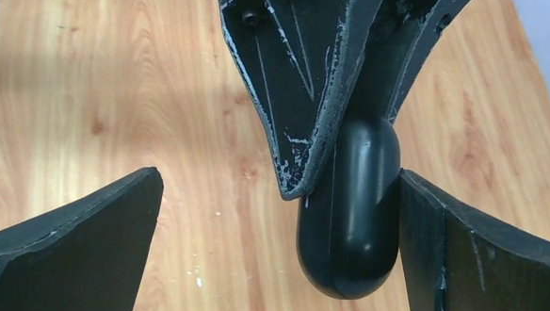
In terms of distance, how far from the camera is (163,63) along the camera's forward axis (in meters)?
0.480

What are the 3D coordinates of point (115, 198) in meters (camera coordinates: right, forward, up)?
(-0.044, 0.115, -0.012)

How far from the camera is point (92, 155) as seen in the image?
0.437 m

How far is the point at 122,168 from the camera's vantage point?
17.22 inches

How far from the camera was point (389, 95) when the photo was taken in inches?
5.92

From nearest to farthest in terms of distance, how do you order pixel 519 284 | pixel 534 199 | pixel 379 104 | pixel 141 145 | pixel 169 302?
1. pixel 519 284
2. pixel 379 104
3. pixel 169 302
4. pixel 141 145
5. pixel 534 199

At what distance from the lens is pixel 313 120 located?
0.138m

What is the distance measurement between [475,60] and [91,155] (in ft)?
1.649

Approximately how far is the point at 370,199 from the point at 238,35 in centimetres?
8.1

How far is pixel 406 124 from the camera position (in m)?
0.499

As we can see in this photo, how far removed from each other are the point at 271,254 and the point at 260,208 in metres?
0.050

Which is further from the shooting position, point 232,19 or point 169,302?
point 169,302

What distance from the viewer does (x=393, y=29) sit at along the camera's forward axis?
0.153 meters

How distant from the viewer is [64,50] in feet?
1.537

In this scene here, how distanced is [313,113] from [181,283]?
0.325 m

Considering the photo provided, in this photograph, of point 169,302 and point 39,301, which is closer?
point 39,301

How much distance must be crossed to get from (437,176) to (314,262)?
0.395 meters

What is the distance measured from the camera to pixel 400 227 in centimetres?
13.1

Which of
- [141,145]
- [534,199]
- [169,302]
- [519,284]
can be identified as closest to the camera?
[519,284]

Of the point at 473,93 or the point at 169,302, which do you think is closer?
the point at 169,302

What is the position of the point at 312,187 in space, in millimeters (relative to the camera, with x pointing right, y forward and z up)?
(13, 140, -11)

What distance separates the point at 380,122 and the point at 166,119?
360 millimetres

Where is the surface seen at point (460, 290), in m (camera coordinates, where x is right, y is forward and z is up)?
(0.040, 0.087, -0.029)
